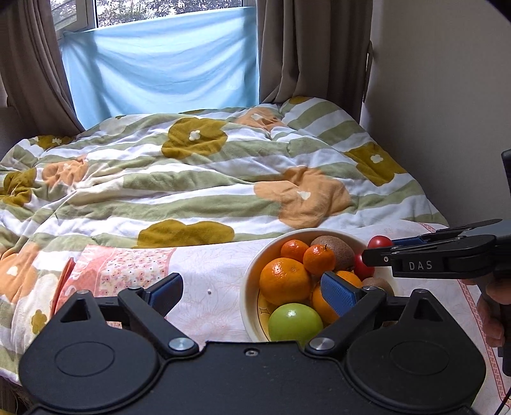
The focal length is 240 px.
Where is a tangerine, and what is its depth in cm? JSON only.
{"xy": [284, 280], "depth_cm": 24.6}
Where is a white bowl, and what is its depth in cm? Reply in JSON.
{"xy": [256, 310], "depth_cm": 25.8}
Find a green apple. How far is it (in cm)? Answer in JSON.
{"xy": [293, 321], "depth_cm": 21.0}
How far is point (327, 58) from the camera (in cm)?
95.1
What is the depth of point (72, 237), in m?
0.59
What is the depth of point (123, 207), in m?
0.67
